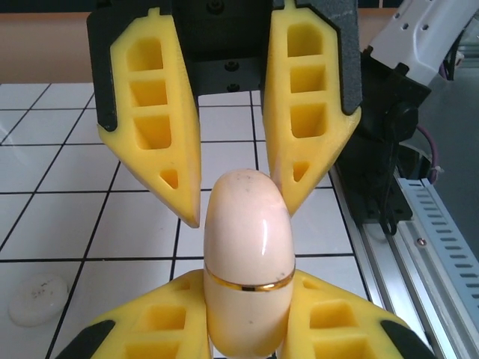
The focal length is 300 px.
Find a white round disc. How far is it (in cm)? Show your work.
Location: (40, 297)
Edges: (27, 280), (49, 320)
Apparent span = √((49 − 27)² + (320 − 280)²) = 46 px
Actual span ≈ 4.5 cm
Depth = focal length × actual span / apparent span = 300 × 4.5 / 46 = 29.3 cm
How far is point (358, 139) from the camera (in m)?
0.368
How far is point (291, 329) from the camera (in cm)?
6.1
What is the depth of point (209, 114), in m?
0.514
